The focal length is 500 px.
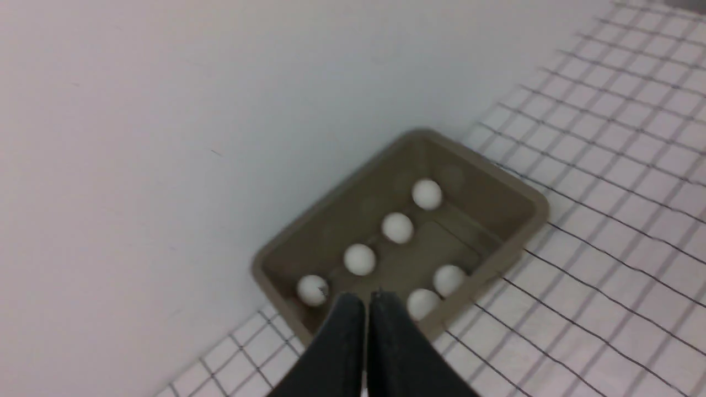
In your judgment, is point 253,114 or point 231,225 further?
point 231,225

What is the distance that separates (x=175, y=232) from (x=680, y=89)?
671 mm

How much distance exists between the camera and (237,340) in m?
0.623

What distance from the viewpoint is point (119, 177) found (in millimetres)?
428

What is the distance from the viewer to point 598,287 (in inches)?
21.31

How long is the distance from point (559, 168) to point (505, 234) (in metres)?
0.130

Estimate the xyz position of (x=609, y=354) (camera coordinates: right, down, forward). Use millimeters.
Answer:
(252, 149, 496)

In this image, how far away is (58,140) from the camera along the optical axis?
14.91 inches

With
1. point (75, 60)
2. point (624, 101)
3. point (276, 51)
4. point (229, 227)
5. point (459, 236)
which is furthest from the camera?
point (624, 101)

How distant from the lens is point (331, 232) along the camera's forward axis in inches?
24.95

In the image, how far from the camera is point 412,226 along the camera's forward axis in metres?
0.648

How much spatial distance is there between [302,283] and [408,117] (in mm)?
255

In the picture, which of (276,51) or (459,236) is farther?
(459,236)

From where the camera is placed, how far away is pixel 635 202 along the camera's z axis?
592 millimetres

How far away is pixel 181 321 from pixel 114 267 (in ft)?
0.414

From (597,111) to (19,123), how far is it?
66.8 cm

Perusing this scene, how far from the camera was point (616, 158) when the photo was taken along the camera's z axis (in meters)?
0.637

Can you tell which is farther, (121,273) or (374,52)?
(374,52)

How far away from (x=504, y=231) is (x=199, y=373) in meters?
0.406

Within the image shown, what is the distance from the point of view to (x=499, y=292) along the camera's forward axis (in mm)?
569

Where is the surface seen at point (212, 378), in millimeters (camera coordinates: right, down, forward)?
(-171, 209, 600)

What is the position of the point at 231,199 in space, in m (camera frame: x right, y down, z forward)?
(-0.132, -0.005, 0.531)

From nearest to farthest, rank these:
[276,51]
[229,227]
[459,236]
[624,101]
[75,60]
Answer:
[75,60] → [276,51] → [229,227] → [459,236] → [624,101]
